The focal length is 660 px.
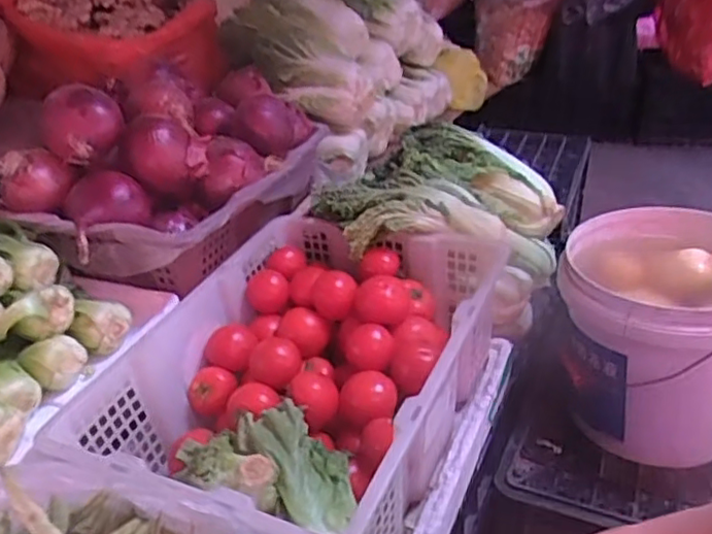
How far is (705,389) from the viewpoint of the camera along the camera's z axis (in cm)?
78.4

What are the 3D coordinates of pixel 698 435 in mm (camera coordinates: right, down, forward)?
(427, 210, 826)

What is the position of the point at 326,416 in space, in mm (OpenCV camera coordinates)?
(-33, 167, 740)

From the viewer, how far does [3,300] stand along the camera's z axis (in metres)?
0.776

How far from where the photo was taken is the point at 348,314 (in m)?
0.831

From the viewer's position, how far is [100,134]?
900mm

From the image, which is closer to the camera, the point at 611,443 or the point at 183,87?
the point at 611,443

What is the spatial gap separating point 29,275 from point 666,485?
84.1 centimetres

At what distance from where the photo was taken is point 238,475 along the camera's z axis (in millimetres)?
591

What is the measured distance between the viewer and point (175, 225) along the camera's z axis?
926 mm

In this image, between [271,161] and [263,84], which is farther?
[263,84]

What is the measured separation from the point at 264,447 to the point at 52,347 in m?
0.274

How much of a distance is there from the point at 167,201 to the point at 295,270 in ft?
0.804

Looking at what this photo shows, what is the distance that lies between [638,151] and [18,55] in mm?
2163

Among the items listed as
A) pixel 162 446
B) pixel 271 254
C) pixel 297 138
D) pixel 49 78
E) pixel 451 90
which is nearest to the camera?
pixel 162 446

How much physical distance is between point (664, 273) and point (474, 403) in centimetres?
32.6

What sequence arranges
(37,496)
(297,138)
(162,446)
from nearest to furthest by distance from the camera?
(37,496)
(162,446)
(297,138)

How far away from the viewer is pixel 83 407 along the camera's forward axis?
69.7cm

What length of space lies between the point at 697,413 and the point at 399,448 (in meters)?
0.443

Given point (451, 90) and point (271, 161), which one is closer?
point (271, 161)

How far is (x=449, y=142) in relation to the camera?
3.398ft

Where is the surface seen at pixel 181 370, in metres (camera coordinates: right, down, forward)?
(-0.215, 0.128, 0.817)

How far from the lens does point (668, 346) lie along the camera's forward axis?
760 mm
